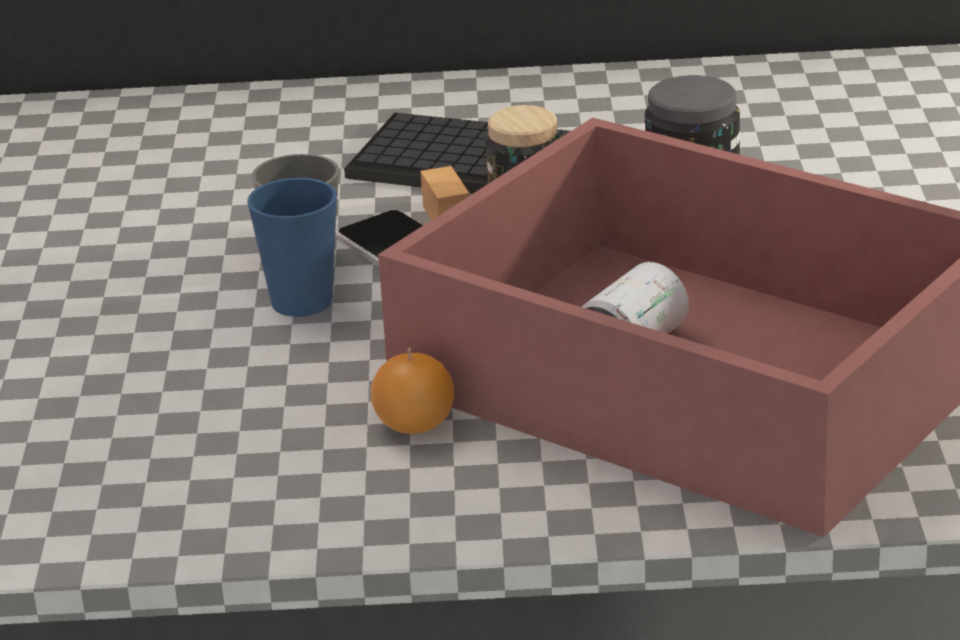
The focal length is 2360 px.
Now find how far the block at (441, 190) is from the cup at (296, 243).
=> around 21 centimeters
Distance of the cup at (296, 243) from the lens?
=> around 197 centimeters
How far does the point at (425, 397) sit from the point at (753, 103)?
=> around 69 centimeters
Seen from the camera, which is farther off, the point at (627, 423) or the block at (441, 190)?
=> the block at (441, 190)
How far is the point at (664, 86) from where the picture was taken?
=> around 207 centimeters
What's the camera's distance to the point at (753, 511)?
=> around 173 centimeters
Camera-to-point at (425, 397) range?
=> around 181 centimeters
depth from camera for the point at (606, 262)
=> around 207 centimeters
